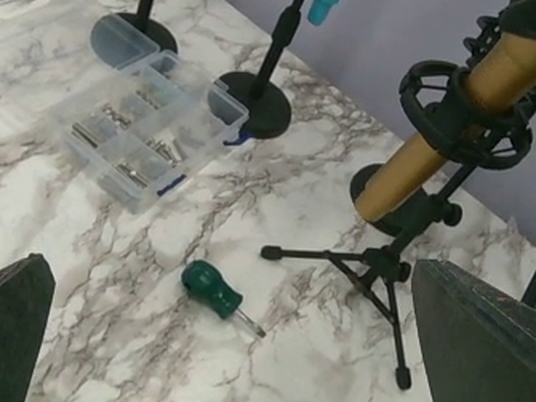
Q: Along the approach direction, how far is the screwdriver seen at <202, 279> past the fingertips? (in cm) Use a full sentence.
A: In the gripper's forward direction, the gap from the tips to the screwdriver seen at <202, 279> measures 23.2 cm.
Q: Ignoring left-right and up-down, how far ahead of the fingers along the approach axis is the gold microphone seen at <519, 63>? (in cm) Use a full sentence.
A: The forward distance from the fingertips along the approach axis to the gold microphone seen at <519, 63> is 22.7 cm.
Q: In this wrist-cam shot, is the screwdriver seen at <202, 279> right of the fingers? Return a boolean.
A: False
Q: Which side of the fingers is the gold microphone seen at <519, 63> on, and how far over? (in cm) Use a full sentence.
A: The left/right gap between the gripper fingers and the gold microphone seen at <519, 63> measures 16.4 cm to the right.
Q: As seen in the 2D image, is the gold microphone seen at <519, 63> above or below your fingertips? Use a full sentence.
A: The gold microphone seen at <519, 63> appears above the fingertips in the 2D image.
